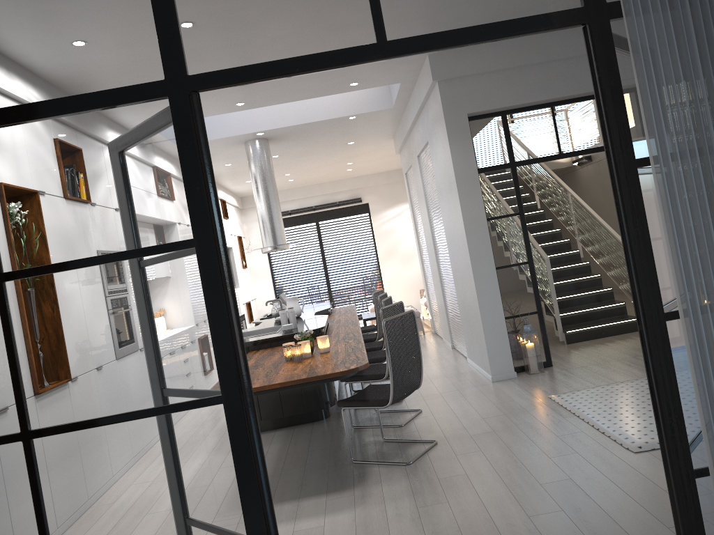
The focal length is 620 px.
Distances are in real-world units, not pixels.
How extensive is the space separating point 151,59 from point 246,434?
125cm

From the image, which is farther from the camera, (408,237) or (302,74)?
(408,237)

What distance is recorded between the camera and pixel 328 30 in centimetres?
202

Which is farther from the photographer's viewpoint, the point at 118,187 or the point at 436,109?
the point at 436,109

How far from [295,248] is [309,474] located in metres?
10.7

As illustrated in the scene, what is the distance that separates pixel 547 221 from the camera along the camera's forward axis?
32.0 ft

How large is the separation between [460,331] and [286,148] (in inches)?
159

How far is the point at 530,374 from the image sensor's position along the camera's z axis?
6.19m

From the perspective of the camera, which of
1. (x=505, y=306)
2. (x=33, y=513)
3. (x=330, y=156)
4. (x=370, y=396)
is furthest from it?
(x=330, y=156)

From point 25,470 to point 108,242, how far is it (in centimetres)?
78

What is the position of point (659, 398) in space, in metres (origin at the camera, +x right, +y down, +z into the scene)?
(0.99, 0.48, 2.02)

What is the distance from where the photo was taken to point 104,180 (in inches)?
78.7

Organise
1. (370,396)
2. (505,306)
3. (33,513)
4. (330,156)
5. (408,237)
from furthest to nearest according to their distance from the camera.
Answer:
(408,237)
(330,156)
(505,306)
(370,396)
(33,513)

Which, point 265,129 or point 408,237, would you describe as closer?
point 265,129

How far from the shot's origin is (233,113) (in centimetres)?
817

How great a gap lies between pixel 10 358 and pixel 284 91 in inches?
198

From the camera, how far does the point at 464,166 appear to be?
20.4 ft

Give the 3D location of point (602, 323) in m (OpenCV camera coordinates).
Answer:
(2.94, 0.87, 7.41)

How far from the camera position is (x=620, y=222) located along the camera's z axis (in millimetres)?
2042

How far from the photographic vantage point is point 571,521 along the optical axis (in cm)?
305

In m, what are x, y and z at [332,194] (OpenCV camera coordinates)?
(-0.57, -1.34, 14.57)

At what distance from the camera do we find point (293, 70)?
2007 mm

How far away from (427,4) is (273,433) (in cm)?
459
